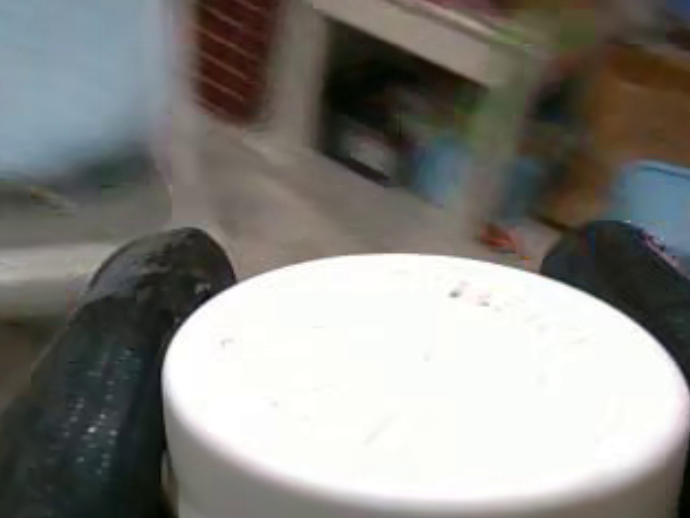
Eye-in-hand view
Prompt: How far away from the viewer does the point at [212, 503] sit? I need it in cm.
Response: 5.9 centimetres

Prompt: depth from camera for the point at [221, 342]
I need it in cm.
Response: 6.7 centimetres

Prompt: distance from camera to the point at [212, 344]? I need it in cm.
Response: 6.7 centimetres

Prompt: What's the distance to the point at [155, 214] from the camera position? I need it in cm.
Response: 82.4 centimetres

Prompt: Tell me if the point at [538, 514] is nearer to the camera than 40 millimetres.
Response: no

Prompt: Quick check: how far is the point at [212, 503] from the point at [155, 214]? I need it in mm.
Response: 786 millimetres

